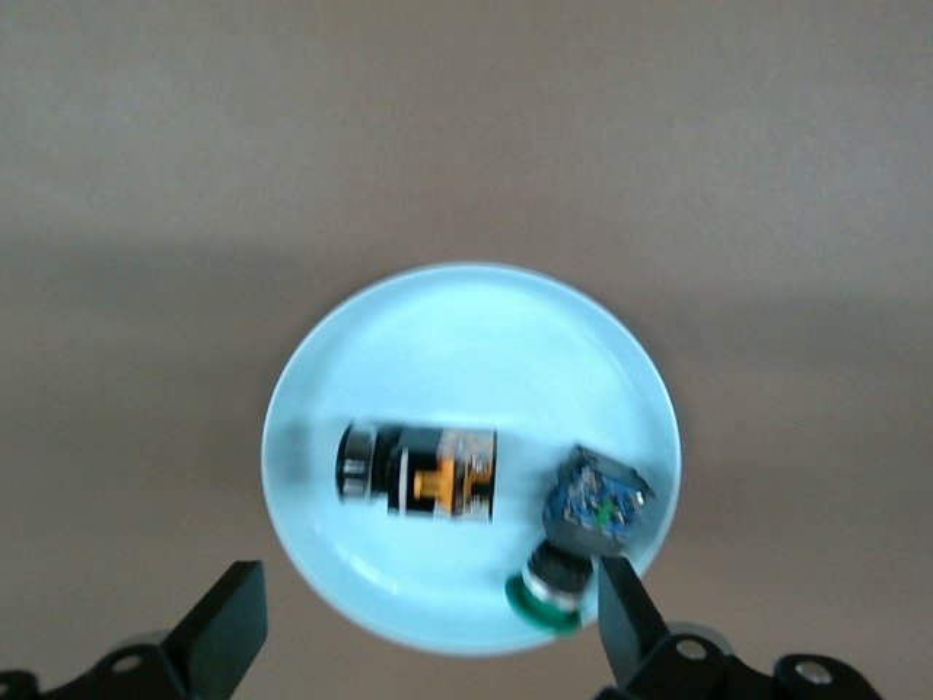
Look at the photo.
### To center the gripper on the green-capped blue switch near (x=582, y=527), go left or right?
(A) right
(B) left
A

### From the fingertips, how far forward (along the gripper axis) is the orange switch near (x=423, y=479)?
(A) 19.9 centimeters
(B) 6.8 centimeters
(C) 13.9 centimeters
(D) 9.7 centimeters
B

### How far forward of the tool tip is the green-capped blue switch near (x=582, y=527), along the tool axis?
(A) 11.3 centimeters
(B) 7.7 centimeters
B

